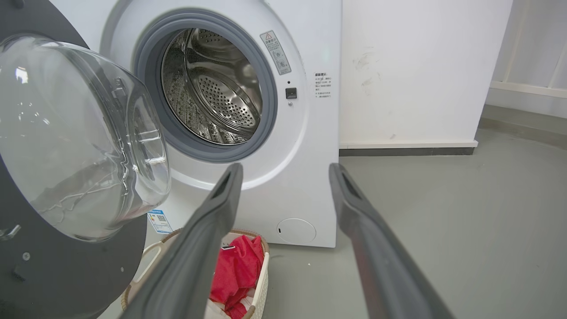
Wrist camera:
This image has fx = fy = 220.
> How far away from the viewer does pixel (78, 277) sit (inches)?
Close to 9.2 inches.
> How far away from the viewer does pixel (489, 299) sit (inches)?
Close to 19.3 inches.
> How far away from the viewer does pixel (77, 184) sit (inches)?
Close to 10.2 inches.
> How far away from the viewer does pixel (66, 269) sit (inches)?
Close to 8.8 inches.
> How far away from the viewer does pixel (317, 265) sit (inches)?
Close to 24.8 inches.
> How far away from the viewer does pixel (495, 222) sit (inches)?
Close to 26.6 inches.
